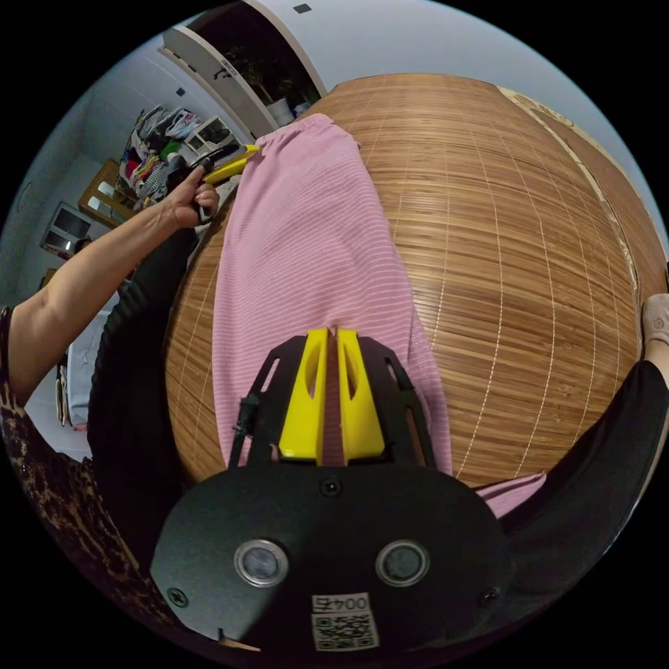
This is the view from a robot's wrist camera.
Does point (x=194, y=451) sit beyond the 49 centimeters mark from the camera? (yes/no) No
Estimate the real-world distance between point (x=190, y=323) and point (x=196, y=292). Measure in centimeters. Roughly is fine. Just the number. 6
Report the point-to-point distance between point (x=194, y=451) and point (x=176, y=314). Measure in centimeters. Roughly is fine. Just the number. 26
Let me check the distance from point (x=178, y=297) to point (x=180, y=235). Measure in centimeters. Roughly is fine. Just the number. 26
